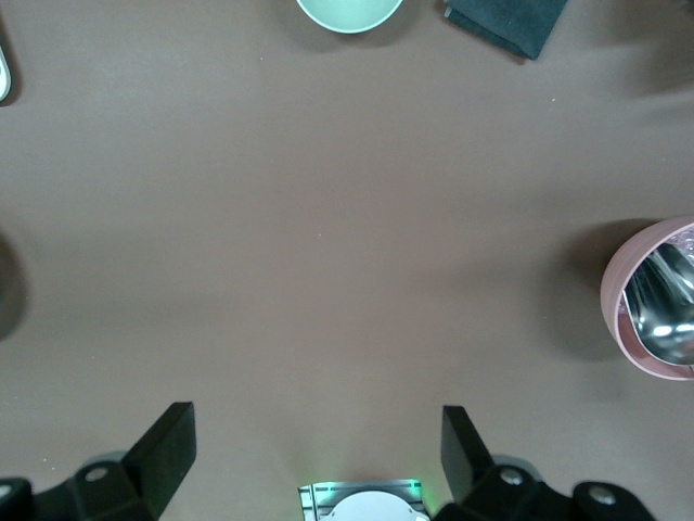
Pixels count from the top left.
Prompt: right or left: where does the green bowl located at (343, 16) have to go to get to the pink bowl located at (637, 249)?
Response: right

Prompt: Considering only the image's vertical axis, to reach the pink bowl located at (637, 249), which way does the green bowl located at (343, 16) need to move?
Response: down

Prompt: do the fingertips overshoot the green bowl located at (343, 16) when the gripper goes 200 millimetres forward?
Response: no

Prompt: Would a 100 millimetres forward shift leave the gripper's fingertips beyond the pink bowl located at (637, 249)?
Response: no

